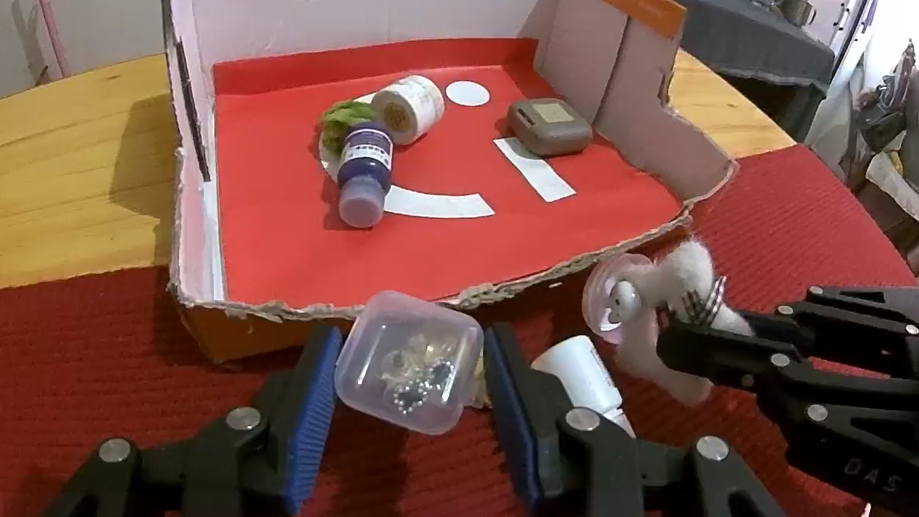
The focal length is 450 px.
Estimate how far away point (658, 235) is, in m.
0.166
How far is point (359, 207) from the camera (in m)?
0.203
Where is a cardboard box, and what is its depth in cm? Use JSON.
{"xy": [299, 25], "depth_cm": 27.9}
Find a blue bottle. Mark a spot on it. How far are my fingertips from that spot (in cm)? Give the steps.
Where the fingertips would meet: at (412, 338), depth ≈ 13.1 cm
Blue bottle: at (364, 171), depth ≈ 21.2 cm
Forward = object depth - fingertip depth = 21.2 - 13.1 = 8.1 cm
Right of the fingertips ≈ -2.3 cm
Down from the fingertips ≈ -5.9 cm
Straight-line distance = sqrt(forward^2 + right^2 + down^2) = sqrt(8.1^2 + (-2.3)^2 + (-5.9)^2) = 10.3 cm
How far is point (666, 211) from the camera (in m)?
0.232
